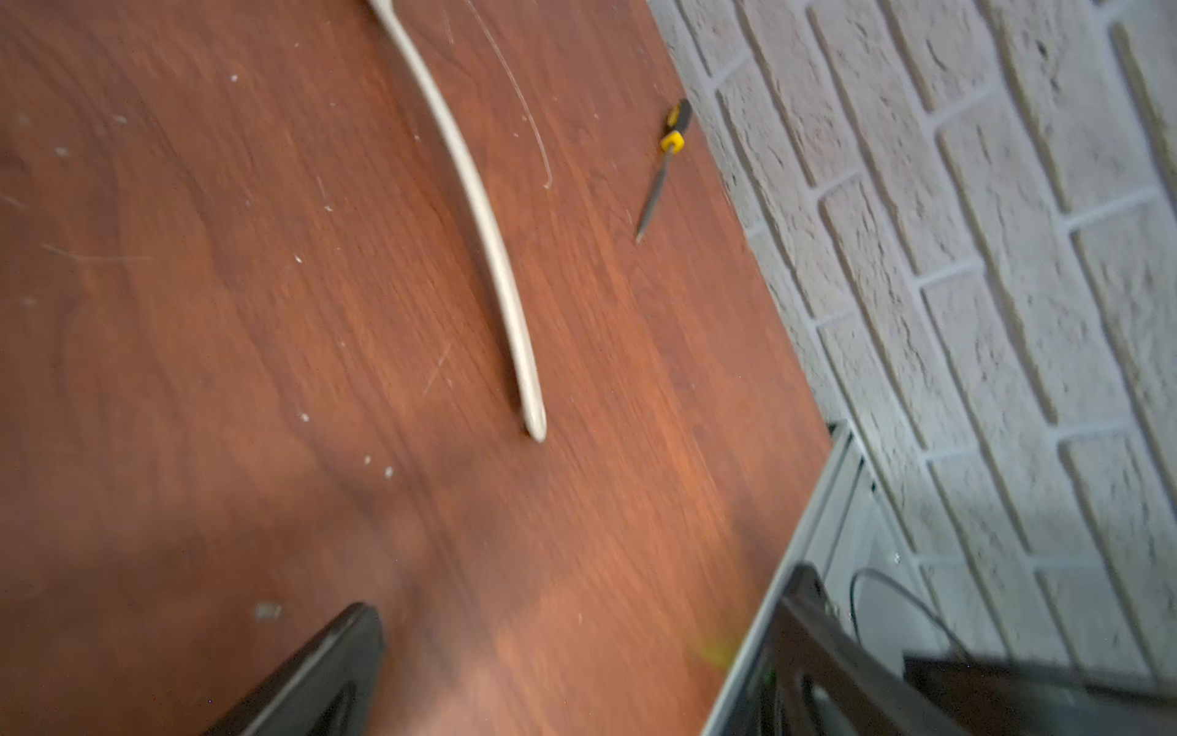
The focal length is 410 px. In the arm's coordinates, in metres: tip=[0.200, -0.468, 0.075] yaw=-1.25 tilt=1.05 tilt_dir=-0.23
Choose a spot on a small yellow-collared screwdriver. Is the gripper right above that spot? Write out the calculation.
Small yellow-collared screwdriver: pixel (663, 172)
Spot straight below the gripper: (455, 592)
Offset right in the picture ≈ 0.129 m
Offset up in the picture ≈ 0.252 m
Picture right, in the arm's axes = (cos(yaw), sin(yaw)) = (cos(-1.25), sin(-1.25)) = (0.315, -0.949)
Picture up, in the arm's axes = (-sin(yaw), cos(yaw)) = (0.949, 0.315)
Move = offset right × picture right + offset up × picture up = 0.129 × (0.315, -0.949) + 0.252 × (0.949, 0.315) = (0.280, -0.043) m
New position = tip + move = (0.200, -0.468) + (0.280, -0.043) = (0.480, -0.511) m
Distance to move = √(0.280² + (-0.043)²) = 0.283 m
Lined up (within 0.02 m)? 0.283 ≥ 0.02, so no
